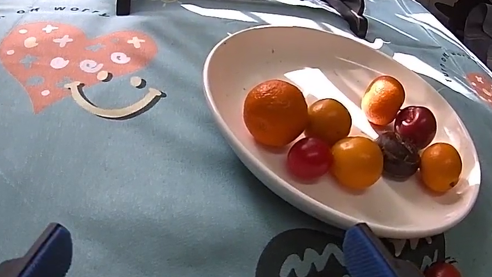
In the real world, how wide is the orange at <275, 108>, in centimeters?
4.4
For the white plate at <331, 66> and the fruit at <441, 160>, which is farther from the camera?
white plate
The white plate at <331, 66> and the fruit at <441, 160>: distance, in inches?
6.5
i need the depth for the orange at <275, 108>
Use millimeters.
220
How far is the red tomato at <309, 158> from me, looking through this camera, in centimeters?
21.0
